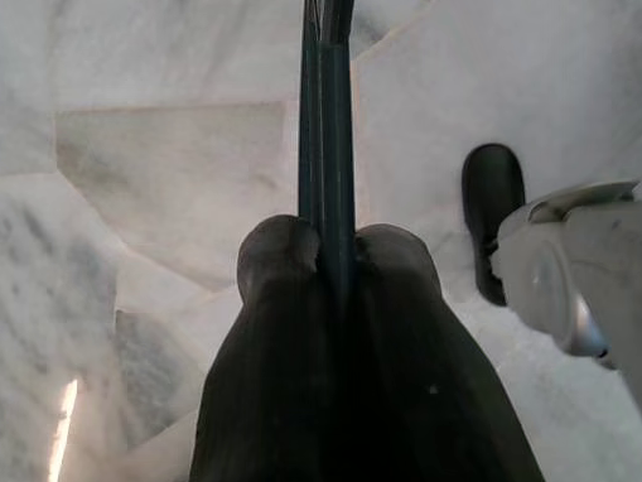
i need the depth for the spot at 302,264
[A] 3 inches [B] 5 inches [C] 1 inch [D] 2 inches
A
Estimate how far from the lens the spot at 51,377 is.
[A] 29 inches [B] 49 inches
A
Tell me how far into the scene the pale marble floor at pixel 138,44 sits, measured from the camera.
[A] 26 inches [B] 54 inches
A
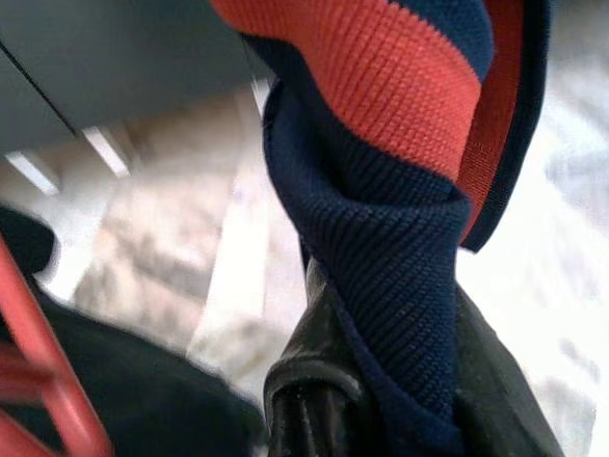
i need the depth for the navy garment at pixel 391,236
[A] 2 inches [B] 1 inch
A
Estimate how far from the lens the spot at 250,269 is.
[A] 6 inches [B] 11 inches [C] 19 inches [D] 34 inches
D
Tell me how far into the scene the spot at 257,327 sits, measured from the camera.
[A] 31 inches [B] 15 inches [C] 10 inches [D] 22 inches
A
